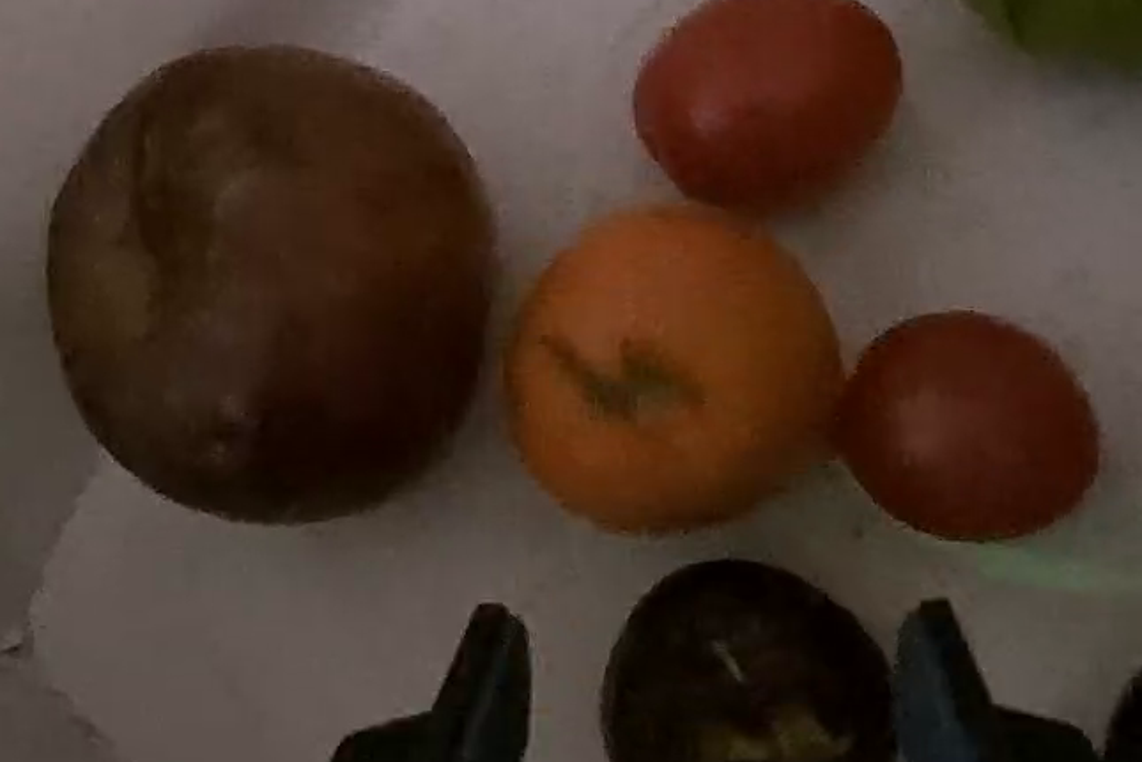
- Looking from the bottom of the picture upward, is the orange at (x=679, y=348) seen later than the small red tomato at (x=776, y=84)?
= no
- Splitting the photo down the middle, which half would be safe to throw away if the small red tomato at (x=776, y=84) is needed, left or right?
= left
- If someone looked at this image through the back of the sheet, on which side of the small dark brownish fruit at (x=275, y=236) would they see the orange at (x=679, y=348), right or left?
= left
- Scanning the photo from the right edge inward, does the small dark brownish fruit at (x=275, y=236) show up later than the small red tomato at (x=776, y=84)?
= yes
